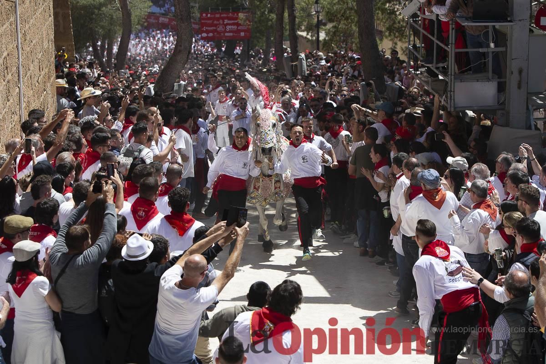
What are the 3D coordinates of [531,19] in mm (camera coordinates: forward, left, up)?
(10484, -4031, 2532)

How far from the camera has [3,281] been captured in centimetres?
534

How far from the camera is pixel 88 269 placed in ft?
16.6

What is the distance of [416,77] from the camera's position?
12.6 metres

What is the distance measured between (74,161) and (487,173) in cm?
461

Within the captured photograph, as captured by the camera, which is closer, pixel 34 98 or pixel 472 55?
pixel 472 55

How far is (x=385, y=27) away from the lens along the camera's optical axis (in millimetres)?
26641

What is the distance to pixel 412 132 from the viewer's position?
10.2m

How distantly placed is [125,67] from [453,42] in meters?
25.3

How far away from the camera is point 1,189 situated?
6598mm

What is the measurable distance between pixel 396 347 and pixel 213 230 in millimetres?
2828

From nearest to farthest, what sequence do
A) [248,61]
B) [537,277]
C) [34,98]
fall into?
[537,277] < [34,98] < [248,61]

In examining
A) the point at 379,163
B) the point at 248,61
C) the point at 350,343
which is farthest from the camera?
the point at 248,61

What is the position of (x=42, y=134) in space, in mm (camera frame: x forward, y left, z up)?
(8766, 3014, 621)

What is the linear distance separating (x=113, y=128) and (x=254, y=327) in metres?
6.19

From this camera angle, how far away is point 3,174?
7.36m

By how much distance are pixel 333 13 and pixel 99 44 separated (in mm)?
31436

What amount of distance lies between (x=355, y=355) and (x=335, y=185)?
500cm

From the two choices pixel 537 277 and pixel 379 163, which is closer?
pixel 537 277

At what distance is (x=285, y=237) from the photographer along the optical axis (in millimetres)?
11352

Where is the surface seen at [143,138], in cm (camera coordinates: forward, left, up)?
(875, 169, 57)

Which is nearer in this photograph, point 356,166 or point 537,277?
point 537,277

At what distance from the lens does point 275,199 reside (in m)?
10.1
